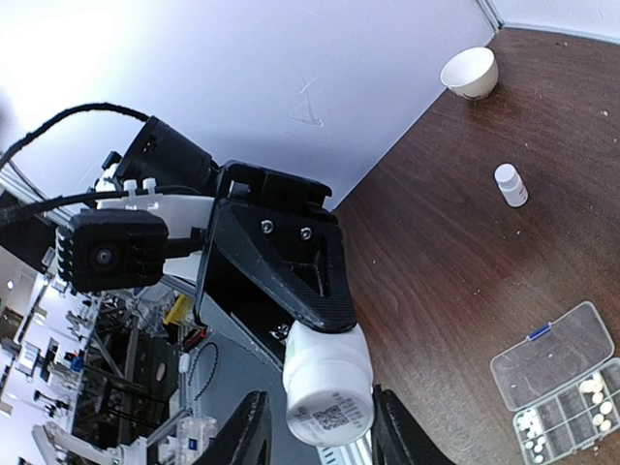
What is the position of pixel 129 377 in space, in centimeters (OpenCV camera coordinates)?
(-212.4, 168.9, 309.2)

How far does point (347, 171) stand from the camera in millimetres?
746

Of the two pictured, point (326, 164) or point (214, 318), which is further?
point (326, 164)

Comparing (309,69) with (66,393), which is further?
(66,393)

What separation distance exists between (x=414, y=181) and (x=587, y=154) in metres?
0.31

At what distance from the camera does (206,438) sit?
577mm

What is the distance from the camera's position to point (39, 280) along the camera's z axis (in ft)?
10.20

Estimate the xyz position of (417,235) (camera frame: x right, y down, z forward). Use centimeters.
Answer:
(16.3, 1.0, 50.7)

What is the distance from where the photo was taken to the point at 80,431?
2.19 m

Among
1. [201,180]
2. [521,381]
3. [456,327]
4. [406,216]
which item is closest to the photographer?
[201,180]

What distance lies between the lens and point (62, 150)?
1.765 ft

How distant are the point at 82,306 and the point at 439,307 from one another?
436.0 cm

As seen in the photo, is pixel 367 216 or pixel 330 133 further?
pixel 330 133

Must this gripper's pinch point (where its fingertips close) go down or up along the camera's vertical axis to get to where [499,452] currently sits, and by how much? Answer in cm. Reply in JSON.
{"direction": "down", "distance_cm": 18.2}

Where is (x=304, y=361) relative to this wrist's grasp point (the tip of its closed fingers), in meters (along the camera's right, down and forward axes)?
(-0.005, -0.015, 0.002)

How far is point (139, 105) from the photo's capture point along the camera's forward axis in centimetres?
54.8

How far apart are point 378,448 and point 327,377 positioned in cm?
2.5

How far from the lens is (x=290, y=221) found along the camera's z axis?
0.16m

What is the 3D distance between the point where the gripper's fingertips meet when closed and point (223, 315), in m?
0.07

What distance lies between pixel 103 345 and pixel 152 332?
302.9cm

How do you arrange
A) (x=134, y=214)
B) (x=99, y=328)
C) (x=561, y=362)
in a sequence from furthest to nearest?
1. (x=99, y=328)
2. (x=561, y=362)
3. (x=134, y=214)

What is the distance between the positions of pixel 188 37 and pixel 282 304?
0.59 meters

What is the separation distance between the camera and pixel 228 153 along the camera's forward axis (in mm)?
655

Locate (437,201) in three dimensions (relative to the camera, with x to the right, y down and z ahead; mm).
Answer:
(200, -47, 509)

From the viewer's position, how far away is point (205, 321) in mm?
162

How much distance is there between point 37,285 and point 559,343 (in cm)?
468.1

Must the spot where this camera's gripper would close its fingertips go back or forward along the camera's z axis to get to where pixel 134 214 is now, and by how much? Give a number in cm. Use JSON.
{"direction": "forward", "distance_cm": 4.7}
